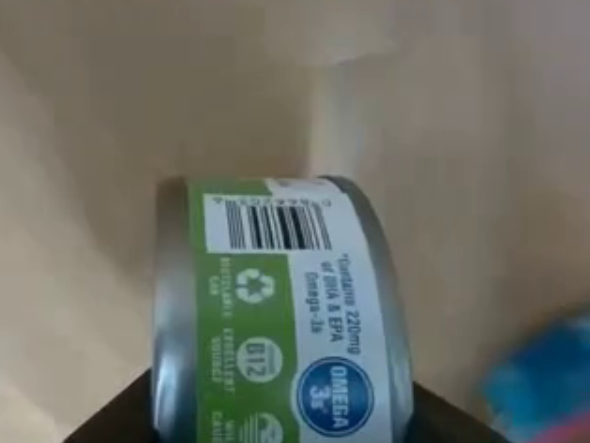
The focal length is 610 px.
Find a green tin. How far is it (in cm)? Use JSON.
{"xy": [284, 415], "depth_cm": 7.5}
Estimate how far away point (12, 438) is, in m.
0.247
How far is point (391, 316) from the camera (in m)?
0.083
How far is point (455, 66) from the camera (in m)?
0.110
